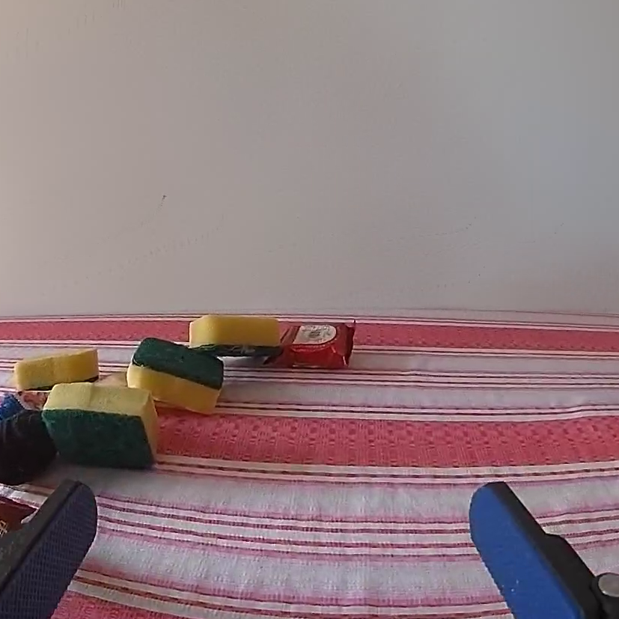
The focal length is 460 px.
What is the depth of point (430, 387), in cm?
36.0
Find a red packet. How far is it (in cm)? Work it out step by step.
Position in the image: (307, 345)
Edge pixels: (281, 345), (352, 345)
Span in the image = 352 - 281 = 71 px
Physical span ≈ 5.9 cm
Depth = focal length × physical span / span in the image = 460 × 5.9 / 71 = 38.2 cm
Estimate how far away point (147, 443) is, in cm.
26.8
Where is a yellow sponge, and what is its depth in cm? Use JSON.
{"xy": [58, 368], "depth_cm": 33.8}
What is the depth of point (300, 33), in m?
0.38
